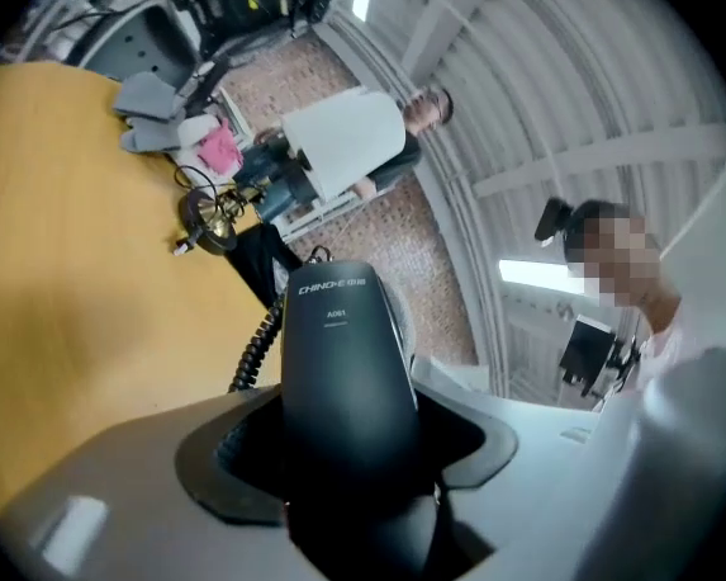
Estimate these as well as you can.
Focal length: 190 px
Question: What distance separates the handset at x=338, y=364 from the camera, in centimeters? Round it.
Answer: 9 cm

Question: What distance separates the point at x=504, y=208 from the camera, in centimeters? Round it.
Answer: 198 cm

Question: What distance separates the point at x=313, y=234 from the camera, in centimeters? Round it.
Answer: 226 cm

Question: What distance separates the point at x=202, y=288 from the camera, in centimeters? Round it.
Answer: 21 cm

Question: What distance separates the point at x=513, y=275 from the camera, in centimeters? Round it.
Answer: 167 cm

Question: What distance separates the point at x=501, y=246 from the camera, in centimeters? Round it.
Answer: 234 cm

